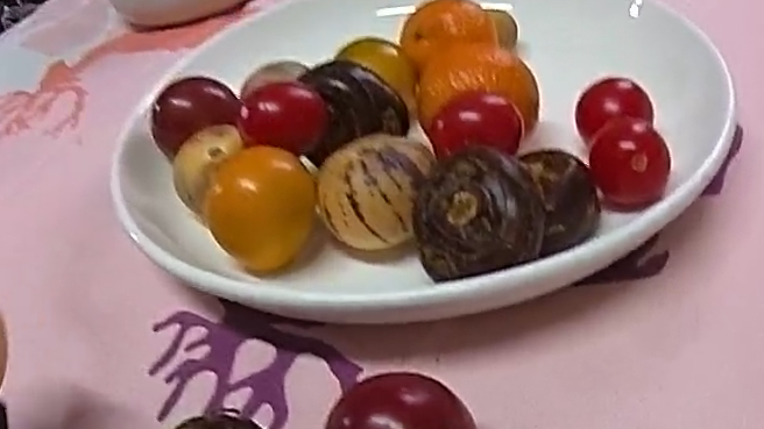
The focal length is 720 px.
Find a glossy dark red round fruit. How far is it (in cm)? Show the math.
Pixel: (398, 404)
Edge pixels: (325, 425), (461, 402)
Apparent size = √((461 - 325)² + (425 - 402)²) = 138 px
True size ≈ 3.4 cm
Depth = focal length · true size / apparent size = 720 · 3.4 / 138 = 17.7 cm
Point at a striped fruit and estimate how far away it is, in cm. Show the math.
Pixel: (373, 177)
Edge pixels: (352, 249), (386, 134)
Apparent size = √((386 - 352)² + (249 - 134)²) = 120 px
True size ≈ 4.0 cm
Depth = focal length · true size / apparent size = 720 · 4.0 / 120 = 24.0 cm
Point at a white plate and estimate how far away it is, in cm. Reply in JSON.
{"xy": [586, 30], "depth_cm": 32.9}
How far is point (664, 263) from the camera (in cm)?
23.5
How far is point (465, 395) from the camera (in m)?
0.212
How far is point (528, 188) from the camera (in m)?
0.205
